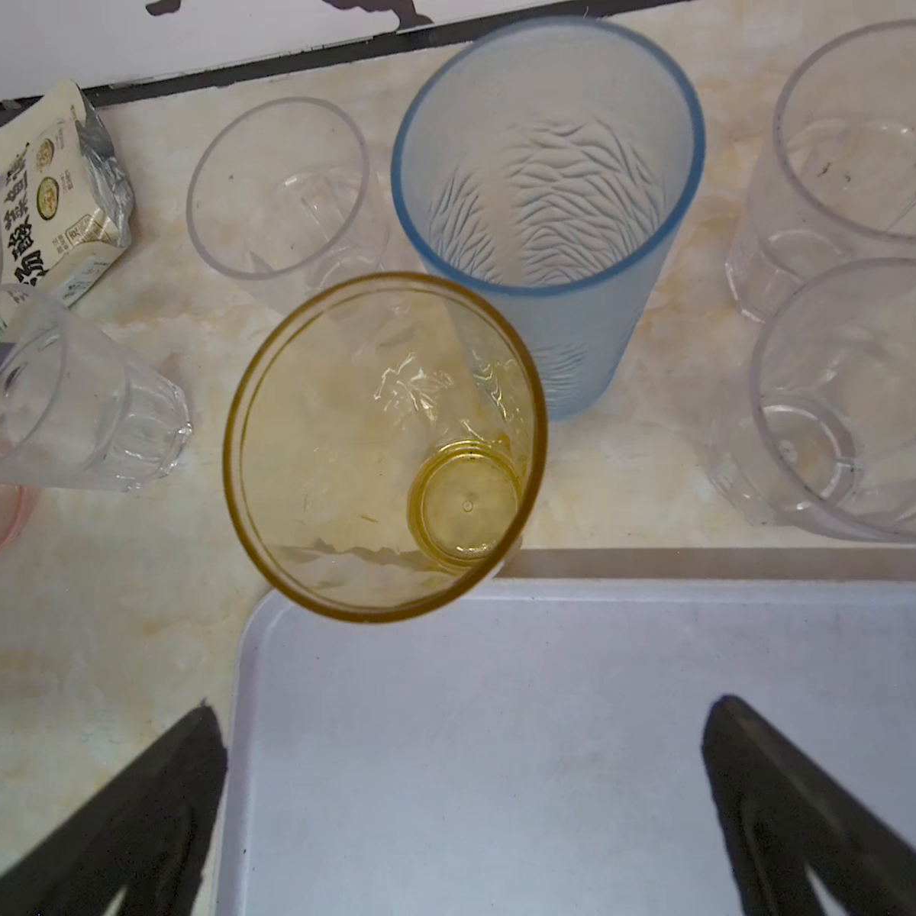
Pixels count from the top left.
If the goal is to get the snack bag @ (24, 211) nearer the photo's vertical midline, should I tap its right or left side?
left

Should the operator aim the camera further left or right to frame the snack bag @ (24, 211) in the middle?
left

